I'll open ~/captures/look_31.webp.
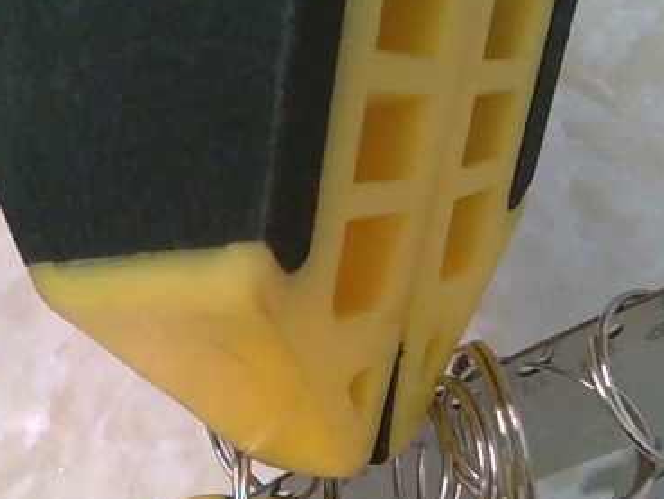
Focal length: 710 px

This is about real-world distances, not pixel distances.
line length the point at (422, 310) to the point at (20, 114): 46 mm.
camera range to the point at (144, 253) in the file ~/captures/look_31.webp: 60 mm.
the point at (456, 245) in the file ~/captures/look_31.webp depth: 86 mm.
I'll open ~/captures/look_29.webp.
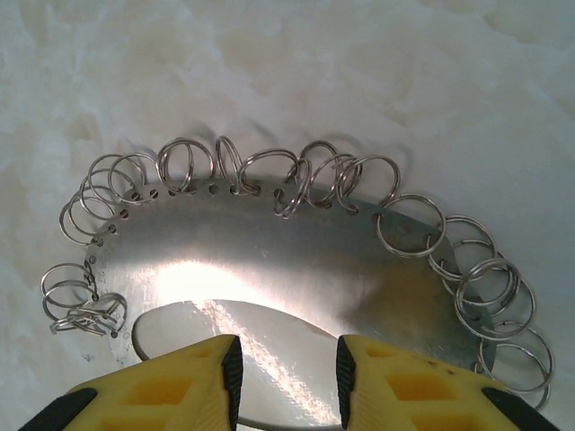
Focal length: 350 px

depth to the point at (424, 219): 128 mm.
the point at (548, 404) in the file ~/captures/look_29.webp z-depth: 118 mm.
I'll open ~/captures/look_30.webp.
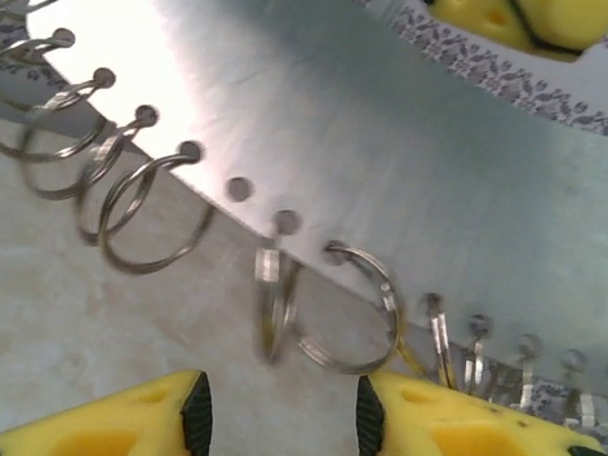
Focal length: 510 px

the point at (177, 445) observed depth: 75 mm.
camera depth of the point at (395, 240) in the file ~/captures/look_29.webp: 129 mm.
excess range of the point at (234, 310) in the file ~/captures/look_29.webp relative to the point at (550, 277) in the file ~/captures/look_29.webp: 31 mm.
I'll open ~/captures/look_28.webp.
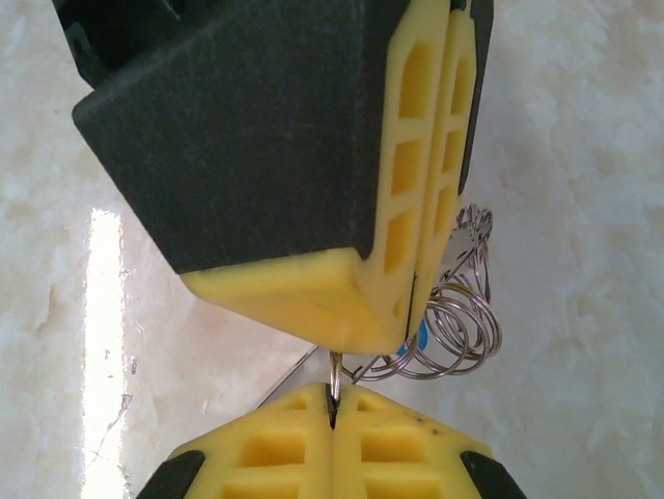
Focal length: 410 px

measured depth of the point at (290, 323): 72 mm.
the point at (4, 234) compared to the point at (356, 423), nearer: The point at (356, 423).
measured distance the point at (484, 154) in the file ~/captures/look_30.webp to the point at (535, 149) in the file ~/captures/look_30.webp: 12 mm.
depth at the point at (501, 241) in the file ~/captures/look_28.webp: 241 mm.
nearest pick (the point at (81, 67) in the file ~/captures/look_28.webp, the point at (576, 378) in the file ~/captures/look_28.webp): The point at (81, 67) in the file ~/captures/look_28.webp.
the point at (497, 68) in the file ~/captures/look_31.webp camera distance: 77 mm.
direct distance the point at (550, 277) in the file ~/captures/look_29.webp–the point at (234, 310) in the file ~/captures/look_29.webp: 116 mm.
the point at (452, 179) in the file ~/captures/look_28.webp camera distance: 85 mm.
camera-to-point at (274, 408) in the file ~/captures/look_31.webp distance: 70 mm.
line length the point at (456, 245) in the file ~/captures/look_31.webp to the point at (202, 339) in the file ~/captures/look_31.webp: 36 mm.
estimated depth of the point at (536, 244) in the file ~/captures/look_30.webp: 94 mm.
